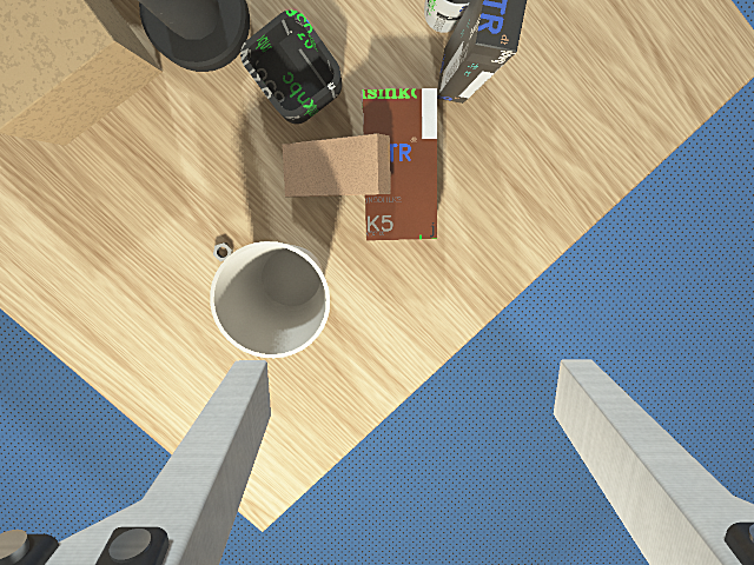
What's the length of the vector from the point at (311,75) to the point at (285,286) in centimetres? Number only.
20
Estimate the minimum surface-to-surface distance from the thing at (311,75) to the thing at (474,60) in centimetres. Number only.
9
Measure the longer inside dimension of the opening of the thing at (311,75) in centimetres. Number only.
6
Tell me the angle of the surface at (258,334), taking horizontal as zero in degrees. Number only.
83
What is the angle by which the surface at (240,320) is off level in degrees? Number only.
83
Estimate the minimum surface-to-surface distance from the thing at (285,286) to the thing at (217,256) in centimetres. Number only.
3
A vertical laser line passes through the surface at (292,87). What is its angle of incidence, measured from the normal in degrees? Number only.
0
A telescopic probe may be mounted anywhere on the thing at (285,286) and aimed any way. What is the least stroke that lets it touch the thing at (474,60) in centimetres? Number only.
17
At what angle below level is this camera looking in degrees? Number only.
80
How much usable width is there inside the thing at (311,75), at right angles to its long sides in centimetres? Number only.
5
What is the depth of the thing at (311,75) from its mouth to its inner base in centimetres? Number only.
3
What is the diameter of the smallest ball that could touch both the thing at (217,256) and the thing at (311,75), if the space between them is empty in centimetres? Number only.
13
